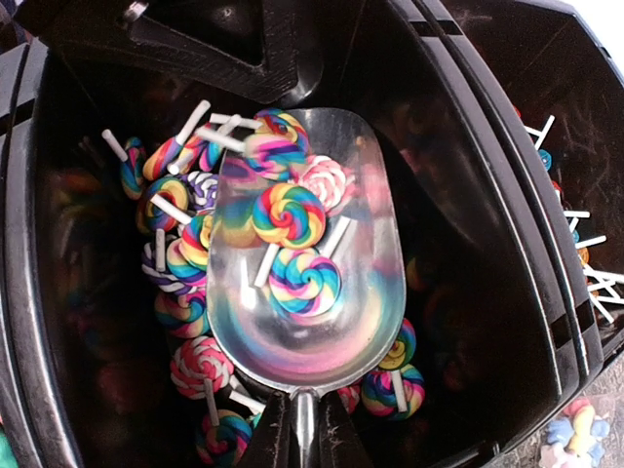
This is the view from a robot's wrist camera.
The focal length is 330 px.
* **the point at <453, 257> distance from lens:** 93 mm.
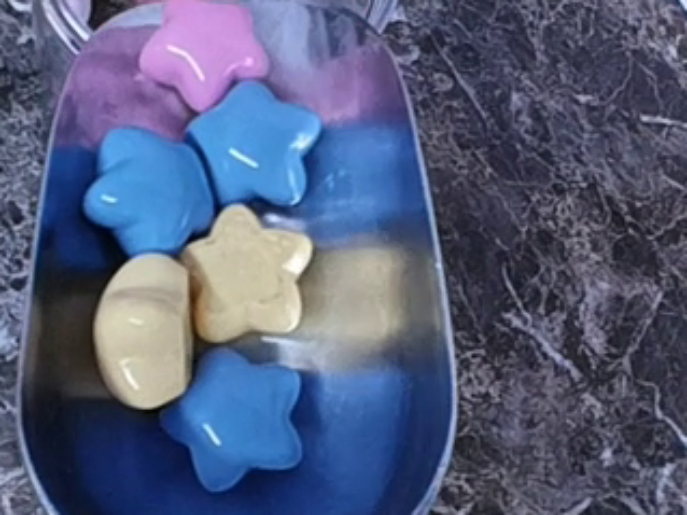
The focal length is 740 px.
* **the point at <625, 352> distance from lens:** 308 mm.
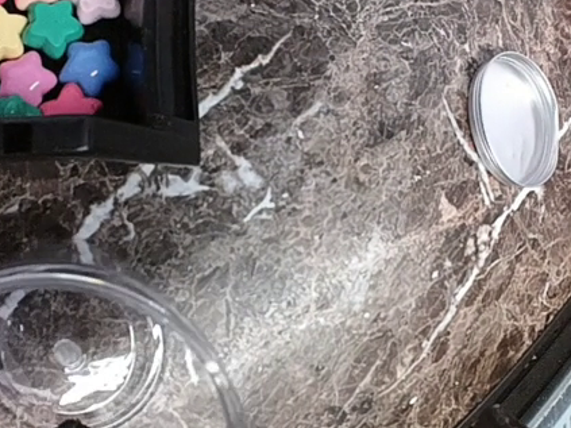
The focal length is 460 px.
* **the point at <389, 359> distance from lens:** 229 mm.
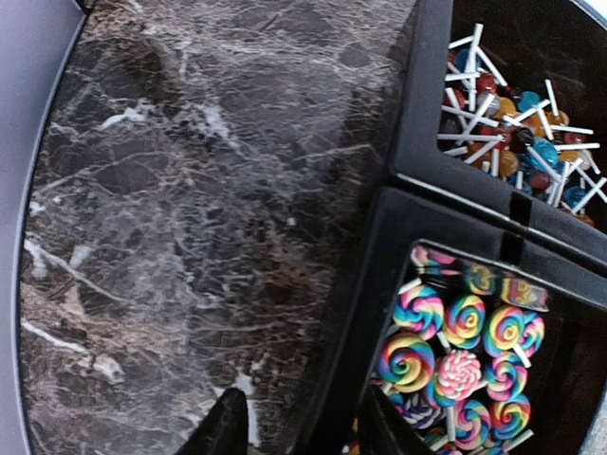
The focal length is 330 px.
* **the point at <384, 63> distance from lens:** 152 mm.
